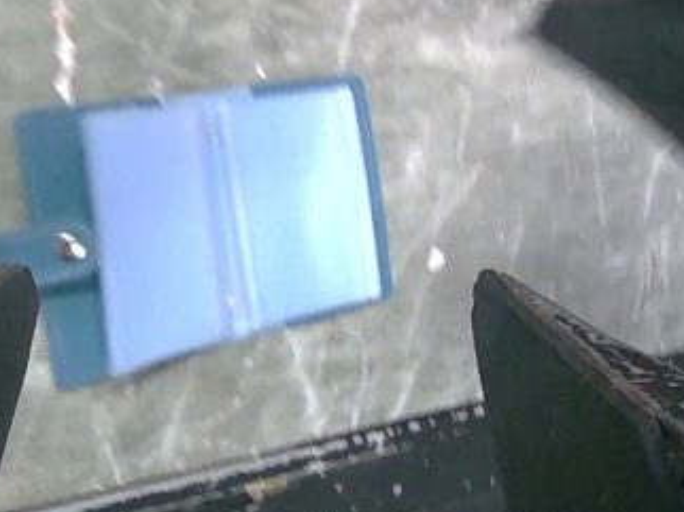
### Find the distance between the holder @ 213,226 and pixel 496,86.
17.2 centimeters

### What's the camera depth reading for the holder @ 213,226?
33.7 centimeters

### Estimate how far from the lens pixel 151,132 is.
31.6 centimeters

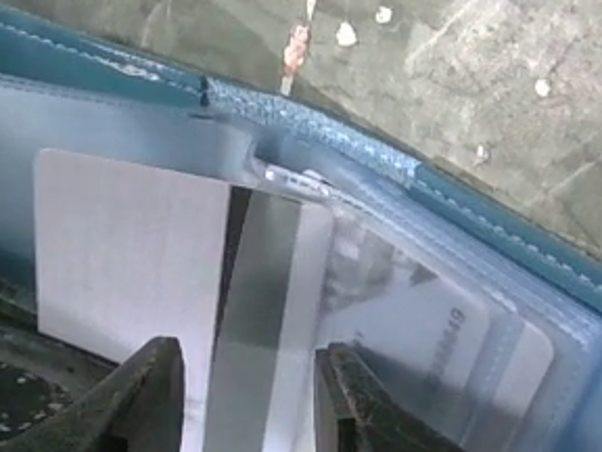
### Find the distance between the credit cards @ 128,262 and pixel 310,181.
4.1 centimeters

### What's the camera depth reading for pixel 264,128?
14.9 centimeters

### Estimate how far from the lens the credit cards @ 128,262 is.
15.9 centimeters

